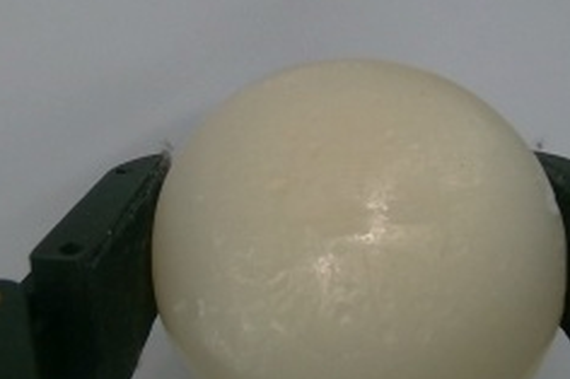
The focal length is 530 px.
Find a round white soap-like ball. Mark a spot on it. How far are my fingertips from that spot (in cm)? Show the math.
Where the fingertips would meet: pixel (337, 192), depth ≈ 11.4 cm
Round white soap-like ball: pixel (361, 242), depth ≈ 7.0 cm
Forward = object depth - fingertip depth = 7.0 - 11.4 = -4.4 cm
Right of the fingertips ≈ 0.0 cm
Down from the fingertips ≈ 0.4 cm
Straight-line distance = √(forward² + right² + down²) = √((-4.4)² + 0.0² + 0.4²) = 4.4 cm
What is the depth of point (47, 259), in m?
0.066
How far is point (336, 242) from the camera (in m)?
0.071
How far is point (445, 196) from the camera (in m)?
0.073
